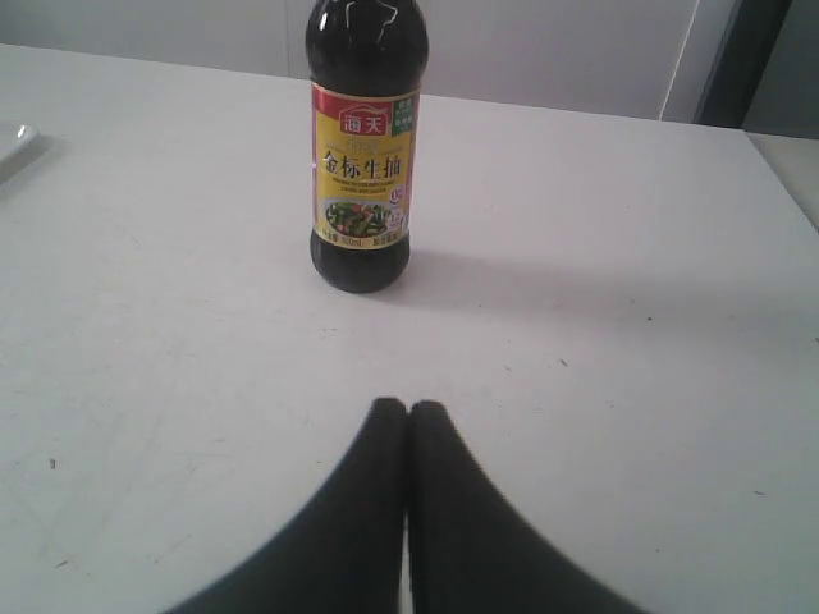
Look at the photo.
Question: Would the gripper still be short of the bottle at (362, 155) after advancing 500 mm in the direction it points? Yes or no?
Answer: no

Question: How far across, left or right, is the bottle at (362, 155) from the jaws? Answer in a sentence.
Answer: With respect to the gripper tips, the lateral displacement of the bottle at (362, 155) is 21 mm left.

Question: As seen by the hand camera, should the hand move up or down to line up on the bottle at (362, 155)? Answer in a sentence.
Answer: In this camera frame, the fingers aim at the bottle at (362, 155) once they move up.

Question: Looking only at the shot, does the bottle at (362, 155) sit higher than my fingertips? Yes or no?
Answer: Yes.

